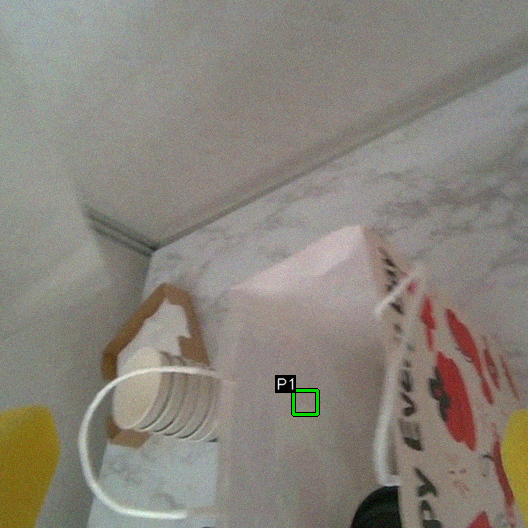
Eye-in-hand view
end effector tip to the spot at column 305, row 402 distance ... 26.4 cm.
